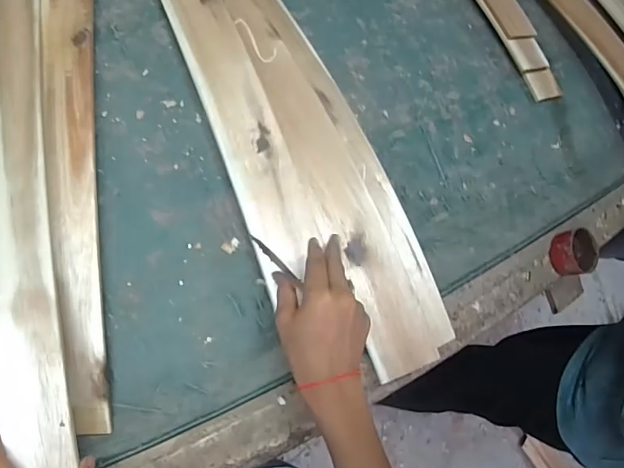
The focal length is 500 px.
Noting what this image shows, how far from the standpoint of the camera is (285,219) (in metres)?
0.527

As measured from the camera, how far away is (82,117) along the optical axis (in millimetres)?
511

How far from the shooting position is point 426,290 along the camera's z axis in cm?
54.9

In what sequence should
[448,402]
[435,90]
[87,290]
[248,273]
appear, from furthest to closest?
[448,402] → [435,90] → [248,273] → [87,290]

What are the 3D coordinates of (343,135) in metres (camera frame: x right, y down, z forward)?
(0.040, -0.114, 0.575)

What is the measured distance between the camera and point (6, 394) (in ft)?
1.201

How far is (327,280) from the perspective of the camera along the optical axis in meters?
0.433

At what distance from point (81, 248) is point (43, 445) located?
20.8 centimetres

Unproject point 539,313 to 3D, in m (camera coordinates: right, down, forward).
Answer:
(0.855, 0.245, 1.694)

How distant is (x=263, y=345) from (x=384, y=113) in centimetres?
34.5

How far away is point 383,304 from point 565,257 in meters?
0.342

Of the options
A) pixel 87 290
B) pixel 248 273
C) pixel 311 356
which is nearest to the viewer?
pixel 311 356

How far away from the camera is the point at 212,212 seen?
0.556 metres

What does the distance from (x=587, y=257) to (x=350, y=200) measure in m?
0.413

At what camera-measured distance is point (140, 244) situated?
527 millimetres

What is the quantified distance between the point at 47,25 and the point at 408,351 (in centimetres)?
57.7

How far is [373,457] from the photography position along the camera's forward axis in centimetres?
39.3

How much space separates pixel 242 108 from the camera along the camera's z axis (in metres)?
0.542

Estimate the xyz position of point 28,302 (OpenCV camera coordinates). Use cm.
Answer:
(-25.7, 5.8, 39.9)

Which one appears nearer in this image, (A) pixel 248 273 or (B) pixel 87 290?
(B) pixel 87 290

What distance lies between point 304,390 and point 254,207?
20.8 centimetres
